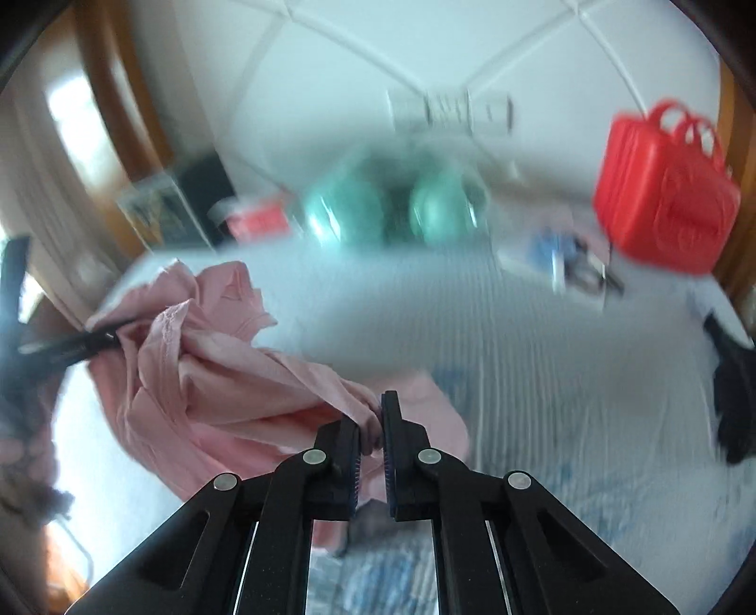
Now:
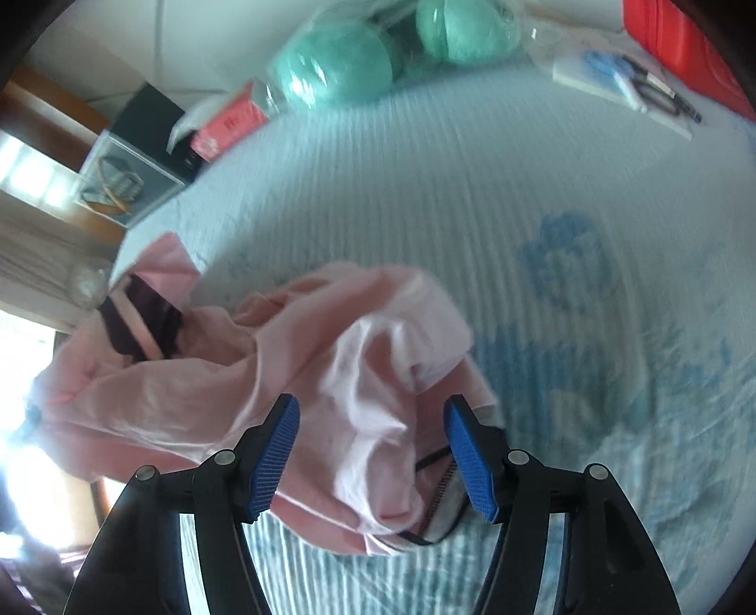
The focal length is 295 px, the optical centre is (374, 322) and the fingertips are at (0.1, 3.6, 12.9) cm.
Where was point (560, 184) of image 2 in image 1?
[457, 347]
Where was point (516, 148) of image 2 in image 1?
[439, 314]
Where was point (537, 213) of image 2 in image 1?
[433, 363]
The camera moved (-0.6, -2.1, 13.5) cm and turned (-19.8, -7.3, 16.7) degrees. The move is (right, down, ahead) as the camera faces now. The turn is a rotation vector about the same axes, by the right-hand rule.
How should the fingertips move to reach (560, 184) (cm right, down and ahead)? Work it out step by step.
In image 1: (457, 347)
Lens distortion: too large to triangulate
Depth by eye ≈ 13.9 cm
Right of the camera ≈ 11.4 cm
Down from the camera ≈ -8.5 cm
Offset = (right, down, depth) - fingertips = (11.4, -8.5, 13.9) - (0.1, 3.6, 12.9) = (11.3, -12.1, 1.0) cm
If I closed now, would that point be between the fingertips? no
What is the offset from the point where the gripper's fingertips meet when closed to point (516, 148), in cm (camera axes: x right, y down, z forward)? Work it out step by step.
In image 1: (439, 314)
Lens distortion: too large to triangulate
Depth by eye ≈ 15.5 cm
Right of the camera ≈ 9.6 cm
Down from the camera ≈ -11.7 cm
Offset = (right, down, depth) - fingertips = (9.6, -11.7, 15.5) - (0.1, 3.6, 12.9) = (9.5, -15.3, 2.6) cm
If I closed now, would that point be between the fingertips? no
